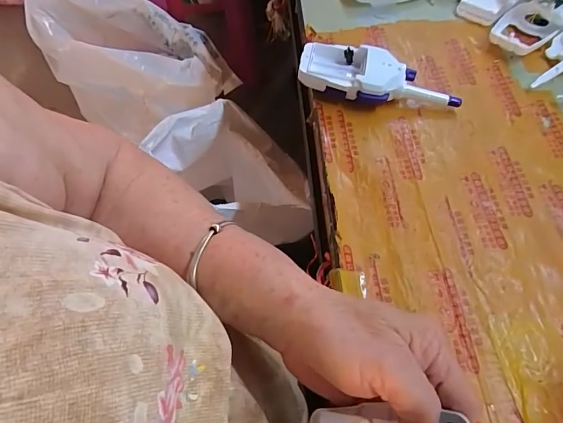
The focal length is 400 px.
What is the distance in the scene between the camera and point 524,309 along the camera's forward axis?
1.007 feet

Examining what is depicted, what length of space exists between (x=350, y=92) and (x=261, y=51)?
2.946 feet

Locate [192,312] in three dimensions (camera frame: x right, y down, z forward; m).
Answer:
(-0.051, 0.057, 0.226)

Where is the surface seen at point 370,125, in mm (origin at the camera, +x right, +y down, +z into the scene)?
(93, -89, 413)

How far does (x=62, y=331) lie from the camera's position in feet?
0.495

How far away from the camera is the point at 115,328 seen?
0.169m

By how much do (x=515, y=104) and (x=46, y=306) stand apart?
1.515ft

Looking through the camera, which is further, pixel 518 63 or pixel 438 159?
pixel 518 63

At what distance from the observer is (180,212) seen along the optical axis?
0.920 feet

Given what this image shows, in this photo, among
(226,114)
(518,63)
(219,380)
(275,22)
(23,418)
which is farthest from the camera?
(275,22)

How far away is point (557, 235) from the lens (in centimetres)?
34.0

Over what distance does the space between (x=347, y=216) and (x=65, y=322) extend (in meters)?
0.247

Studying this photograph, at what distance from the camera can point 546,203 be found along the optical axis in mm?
357

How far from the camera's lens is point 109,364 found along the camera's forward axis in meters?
0.160

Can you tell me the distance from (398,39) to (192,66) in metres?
0.553

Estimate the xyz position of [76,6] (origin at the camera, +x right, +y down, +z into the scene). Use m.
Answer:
(-0.479, -0.478, 0.926)

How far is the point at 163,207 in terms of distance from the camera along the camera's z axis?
0.282 m

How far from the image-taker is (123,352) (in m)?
0.168

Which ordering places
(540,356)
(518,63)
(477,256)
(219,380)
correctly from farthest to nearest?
(518,63) > (477,256) > (540,356) > (219,380)

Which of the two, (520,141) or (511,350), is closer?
(511,350)

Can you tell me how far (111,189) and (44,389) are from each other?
0.167 meters

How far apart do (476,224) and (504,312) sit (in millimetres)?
79

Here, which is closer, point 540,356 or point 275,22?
point 540,356
